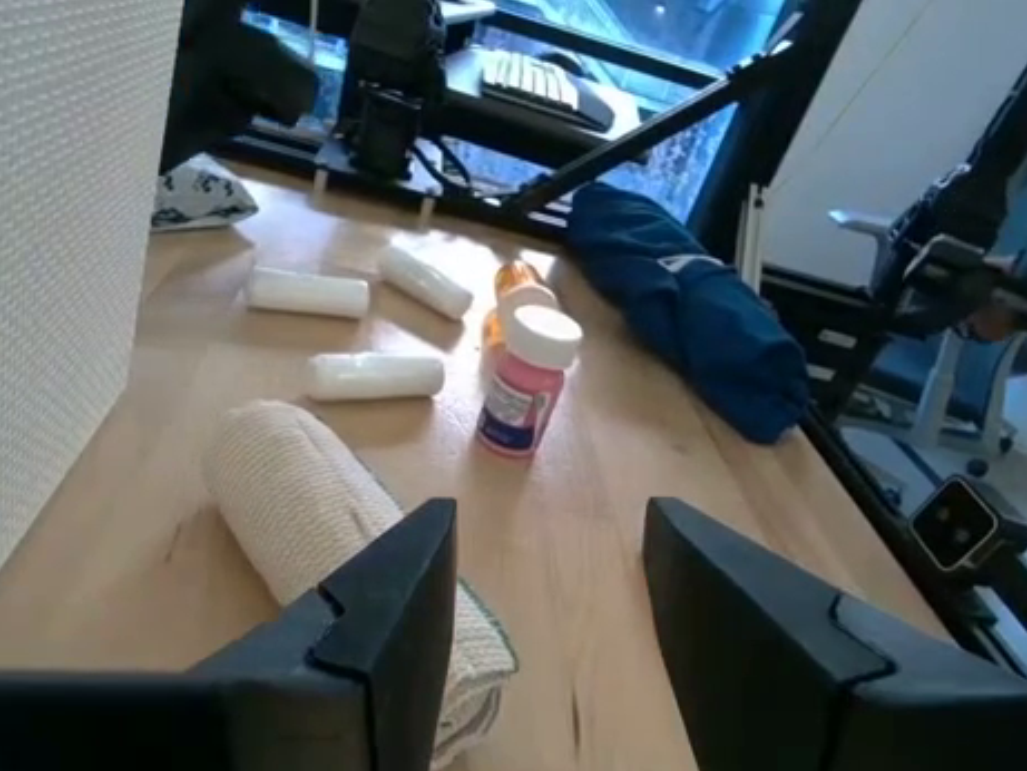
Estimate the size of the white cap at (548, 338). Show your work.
Actual size ≈ 3.6 cm
Opposite edges: (510, 326), (575, 347)
Size in pixels = √((575 − 510)² + (347 − 326)²) = 68 px
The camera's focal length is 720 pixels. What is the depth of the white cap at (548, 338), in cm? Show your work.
Distance = focal length × actual size / size in pixels = 720 × 3.6 / 68 = 38.1 cm
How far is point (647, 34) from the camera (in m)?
3.43
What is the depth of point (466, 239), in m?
0.71
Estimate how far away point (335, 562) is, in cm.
25.4
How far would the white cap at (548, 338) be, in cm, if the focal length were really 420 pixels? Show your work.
Distance = focal length × actual size / size in pixels = 420 × 3.6 / 68 = 22.2 cm
